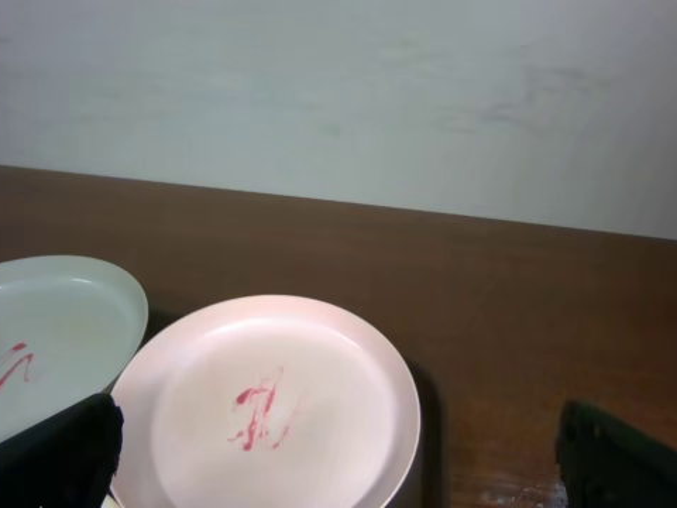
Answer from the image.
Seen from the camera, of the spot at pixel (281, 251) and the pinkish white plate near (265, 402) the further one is the spot at pixel (281, 251).
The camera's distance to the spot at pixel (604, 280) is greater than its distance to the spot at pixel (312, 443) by 22.4 cm.
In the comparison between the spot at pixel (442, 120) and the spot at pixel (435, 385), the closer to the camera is the spot at pixel (435, 385).
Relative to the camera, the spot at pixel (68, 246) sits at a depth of 48.1 cm.
